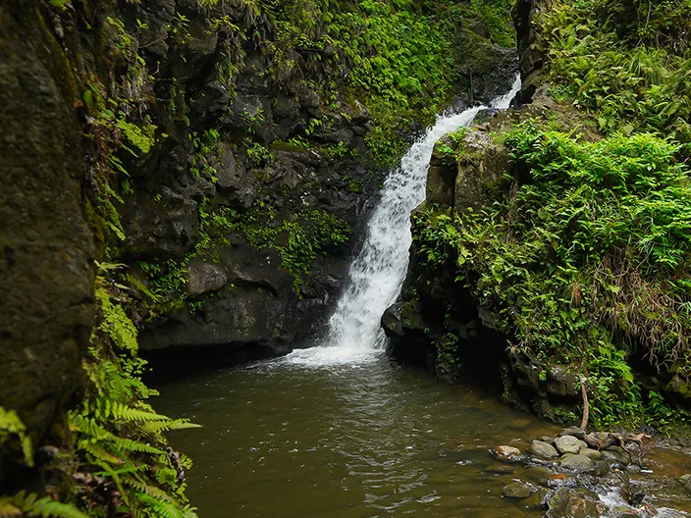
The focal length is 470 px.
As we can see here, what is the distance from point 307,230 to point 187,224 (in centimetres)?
364

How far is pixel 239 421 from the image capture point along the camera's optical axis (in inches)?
272

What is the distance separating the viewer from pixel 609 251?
21.8 feet

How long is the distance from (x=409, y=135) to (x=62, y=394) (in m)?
13.4

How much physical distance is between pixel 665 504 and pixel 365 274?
8664 mm

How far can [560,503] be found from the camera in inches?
161

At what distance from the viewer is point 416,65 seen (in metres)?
16.0

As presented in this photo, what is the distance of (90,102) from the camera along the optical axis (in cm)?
275

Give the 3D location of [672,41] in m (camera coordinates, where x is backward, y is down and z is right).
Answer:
(-9.72, -4.80, 7.24)

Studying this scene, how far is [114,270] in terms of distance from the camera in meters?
3.72

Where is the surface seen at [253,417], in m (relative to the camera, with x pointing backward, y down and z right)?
(-7.04, 2.33, -1.32)

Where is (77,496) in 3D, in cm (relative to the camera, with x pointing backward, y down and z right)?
(-219, 105, -118)

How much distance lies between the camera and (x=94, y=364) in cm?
270

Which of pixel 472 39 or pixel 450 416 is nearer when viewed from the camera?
pixel 450 416

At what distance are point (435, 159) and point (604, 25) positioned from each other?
19.0 feet

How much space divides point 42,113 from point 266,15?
34.7ft

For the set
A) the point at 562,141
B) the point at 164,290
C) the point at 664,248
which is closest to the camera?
the point at 664,248

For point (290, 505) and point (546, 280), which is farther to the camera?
point (546, 280)

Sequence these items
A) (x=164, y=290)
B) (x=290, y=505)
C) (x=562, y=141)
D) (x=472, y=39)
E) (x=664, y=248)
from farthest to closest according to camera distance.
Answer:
(x=472, y=39)
(x=164, y=290)
(x=562, y=141)
(x=664, y=248)
(x=290, y=505)

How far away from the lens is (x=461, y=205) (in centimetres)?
831

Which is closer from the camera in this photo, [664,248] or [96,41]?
[96,41]

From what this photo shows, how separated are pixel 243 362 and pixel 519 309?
21.1 feet

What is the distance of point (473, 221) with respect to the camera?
26.6ft
